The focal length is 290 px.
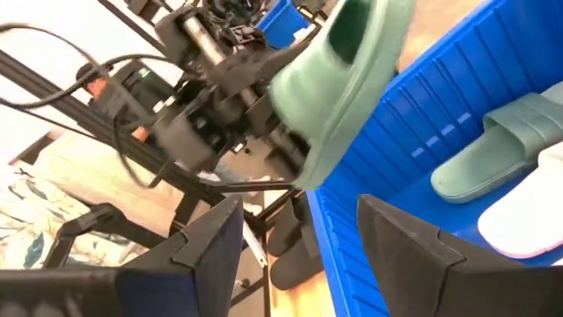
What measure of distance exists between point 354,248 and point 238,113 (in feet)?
0.854

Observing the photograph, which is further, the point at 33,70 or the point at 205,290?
the point at 33,70

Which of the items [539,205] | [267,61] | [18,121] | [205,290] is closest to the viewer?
[205,290]

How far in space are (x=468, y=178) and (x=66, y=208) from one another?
2997mm

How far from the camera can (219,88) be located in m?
0.267

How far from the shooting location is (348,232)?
1.429 feet

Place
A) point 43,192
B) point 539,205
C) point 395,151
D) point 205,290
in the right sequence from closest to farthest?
point 205,290, point 539,205, point 395,151, point 43,192

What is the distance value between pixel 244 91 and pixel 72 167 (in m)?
3.365

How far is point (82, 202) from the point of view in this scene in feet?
8.909

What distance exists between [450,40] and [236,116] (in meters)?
0.372

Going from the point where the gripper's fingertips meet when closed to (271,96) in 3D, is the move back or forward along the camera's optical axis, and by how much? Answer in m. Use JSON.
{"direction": "forward", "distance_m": 0.154}

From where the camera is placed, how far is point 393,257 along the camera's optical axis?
8.1 cm

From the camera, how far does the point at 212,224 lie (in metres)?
0.080

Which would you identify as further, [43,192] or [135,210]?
[135,210]

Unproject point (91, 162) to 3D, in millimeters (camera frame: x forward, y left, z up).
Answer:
(3088, 2041, -59)

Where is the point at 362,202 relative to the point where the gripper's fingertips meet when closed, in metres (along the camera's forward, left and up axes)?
(-0.008, -0.019, 0.002)

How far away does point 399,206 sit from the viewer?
569 mm

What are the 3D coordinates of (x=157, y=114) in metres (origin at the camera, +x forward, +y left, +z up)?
(0.311, 0.133, 0.047)

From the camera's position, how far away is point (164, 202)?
345.9cm

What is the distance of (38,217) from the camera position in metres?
2.231

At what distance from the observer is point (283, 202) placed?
86.2 centimetres

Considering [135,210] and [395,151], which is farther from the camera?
[135,210]

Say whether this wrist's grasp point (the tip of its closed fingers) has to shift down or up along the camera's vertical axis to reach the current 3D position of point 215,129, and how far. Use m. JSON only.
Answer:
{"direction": "up", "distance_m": 0.045}

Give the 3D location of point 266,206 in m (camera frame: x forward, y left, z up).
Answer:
(0.921, 0.045, -0.158)

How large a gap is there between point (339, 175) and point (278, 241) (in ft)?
0.943

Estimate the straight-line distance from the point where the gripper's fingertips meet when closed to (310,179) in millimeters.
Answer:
186

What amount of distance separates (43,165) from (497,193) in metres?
3.429
